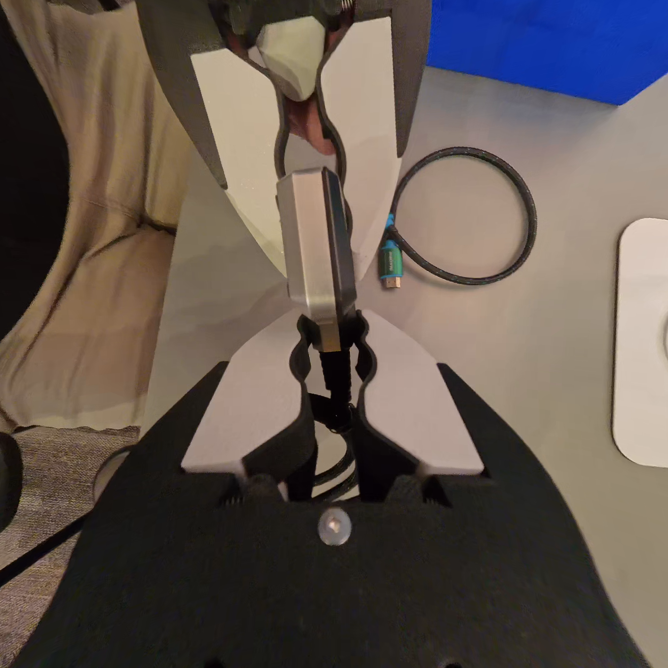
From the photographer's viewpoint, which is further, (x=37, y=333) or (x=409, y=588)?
(x=37, y=333)

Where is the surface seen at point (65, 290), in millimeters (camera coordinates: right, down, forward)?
(-242, -39, 252)

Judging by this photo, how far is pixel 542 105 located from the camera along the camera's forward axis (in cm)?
27.2

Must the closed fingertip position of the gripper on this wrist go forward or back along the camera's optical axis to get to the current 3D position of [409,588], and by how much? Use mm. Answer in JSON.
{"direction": "back", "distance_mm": 101}

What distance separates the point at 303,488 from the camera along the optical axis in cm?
23.4

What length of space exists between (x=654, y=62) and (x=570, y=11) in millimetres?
93

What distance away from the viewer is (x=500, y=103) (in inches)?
10.66

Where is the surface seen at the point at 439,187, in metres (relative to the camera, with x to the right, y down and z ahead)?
(0.099, -0.137, 0.263)

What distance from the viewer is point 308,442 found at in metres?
0.078

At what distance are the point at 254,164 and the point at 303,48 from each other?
50mm

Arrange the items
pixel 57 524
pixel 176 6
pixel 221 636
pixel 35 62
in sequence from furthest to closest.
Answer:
pixel 57 524, pixel 35 62, pixel 176 6, pixel 221 636

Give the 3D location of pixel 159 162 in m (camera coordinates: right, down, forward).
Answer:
(-0.181, -0.177, 0.290)

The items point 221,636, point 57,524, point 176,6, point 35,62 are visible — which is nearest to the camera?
point 221,636

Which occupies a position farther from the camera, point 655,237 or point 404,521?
point 655,237

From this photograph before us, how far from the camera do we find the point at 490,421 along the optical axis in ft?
0.241

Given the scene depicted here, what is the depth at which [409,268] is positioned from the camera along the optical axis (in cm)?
25.7

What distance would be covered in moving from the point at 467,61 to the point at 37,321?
446 mm

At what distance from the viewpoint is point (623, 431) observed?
25.0 centimetres

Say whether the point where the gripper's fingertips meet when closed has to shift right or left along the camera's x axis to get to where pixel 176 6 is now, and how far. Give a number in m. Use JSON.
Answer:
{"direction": "left", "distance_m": 0.050}

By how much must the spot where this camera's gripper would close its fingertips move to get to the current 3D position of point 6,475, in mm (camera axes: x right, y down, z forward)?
(-208, 100, 35)

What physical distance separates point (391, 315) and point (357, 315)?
13.9cm

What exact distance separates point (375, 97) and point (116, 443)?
1146mm

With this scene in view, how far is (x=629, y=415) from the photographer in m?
0.251

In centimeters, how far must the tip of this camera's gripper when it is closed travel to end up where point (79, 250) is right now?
26.5

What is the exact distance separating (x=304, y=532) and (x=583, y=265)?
336 millimetres

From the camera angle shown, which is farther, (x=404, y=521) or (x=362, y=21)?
(x=362, y=21)

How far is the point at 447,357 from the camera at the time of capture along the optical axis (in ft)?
0.828
